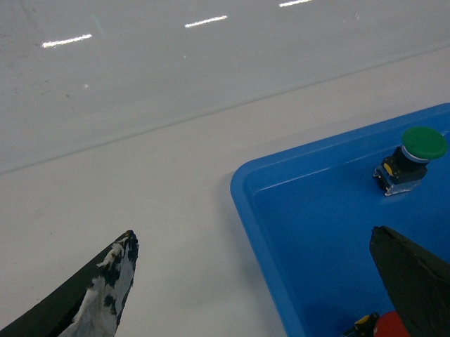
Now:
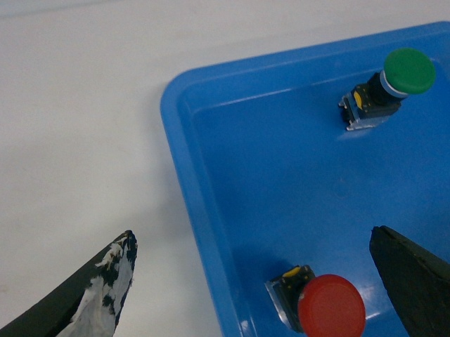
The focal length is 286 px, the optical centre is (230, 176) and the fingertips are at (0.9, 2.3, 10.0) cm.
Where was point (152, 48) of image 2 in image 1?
[216, 150]
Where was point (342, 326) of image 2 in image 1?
out of view
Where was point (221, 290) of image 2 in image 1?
[297, 336]
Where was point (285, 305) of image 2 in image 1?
out of view
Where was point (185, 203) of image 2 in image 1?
[258, 260]
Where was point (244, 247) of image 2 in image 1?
[313, 305]
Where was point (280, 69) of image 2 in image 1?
[319, 154]
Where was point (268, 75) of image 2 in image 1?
[310, 159]
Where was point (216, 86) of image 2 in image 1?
[271, 171]
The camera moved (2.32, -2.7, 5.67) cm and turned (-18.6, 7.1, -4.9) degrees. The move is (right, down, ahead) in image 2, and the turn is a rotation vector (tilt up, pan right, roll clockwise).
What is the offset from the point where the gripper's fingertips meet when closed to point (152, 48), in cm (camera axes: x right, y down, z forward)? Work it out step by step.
Same point in image 1: (216, 150)
Lens distortion: small
Without the rotation = (216, 150) rotated by (18.6, -7.1, 4.9) degrees = (184, 46)
Shift in x = 184 - 152 = 32 px
Pixels from centre = 184 - 230 = -46 px
Depth = (focal length · move right - pixels from centre · move ahead) / shift = (286 · 2.32 - (-46) · 5.67) / 32 = (663.52 - (-260.82)) / 32 = 924.34 / 32 = 28.9 cm
Right of the camera ≈ -8.0 cm
Down from the camera ≈ -13.1 cm
From the fingertips = (right, down, depth) - fingertips = (-8.0, -13.1, 28.9) - (0.9, 2.3, 10.0) = (-8.9, -15.4, 18.9) cm
Between the fingers? no
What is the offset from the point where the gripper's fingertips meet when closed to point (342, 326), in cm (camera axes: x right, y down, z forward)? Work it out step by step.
Same point in image 1: out of view, so can't triangulate
Estimated depth ≈ 15.2 cm
Right of the camera = (x - centre x) · depth / focal length = (342 - 230) · 15.2 / 286 = 6.0 cm
Down from the camera = (y - centre y) · depth / focal length = (326 - 176) · 15.2 / 286 = 8.0 cm
From the fingertips = (right, down, depth) - fingertips = (6.0, 8.0, 15.2) - (0.9, 2.3, 10.0) = (5.1, 5.7, 5.2) cm
Between the fingers? no
